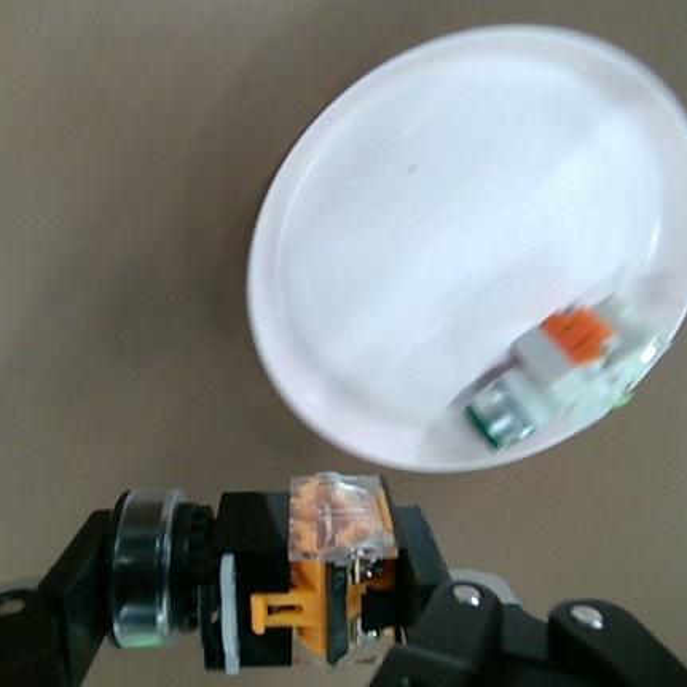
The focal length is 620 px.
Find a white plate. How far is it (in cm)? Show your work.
Position in the image: (510, 172)
Endpoints: (302, 419), (650, 72)
Apparent size = sqrt((650 - 302)**2 + (419 - 72)**2) = 491 px
Actual size ~ 19.4 cm
Depth = focal length * actual size / apparent size = 620 * 19.4 / 491 = 24.5 cm
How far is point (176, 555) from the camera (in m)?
0.137
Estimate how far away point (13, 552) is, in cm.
30.6
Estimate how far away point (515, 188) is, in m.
0.250
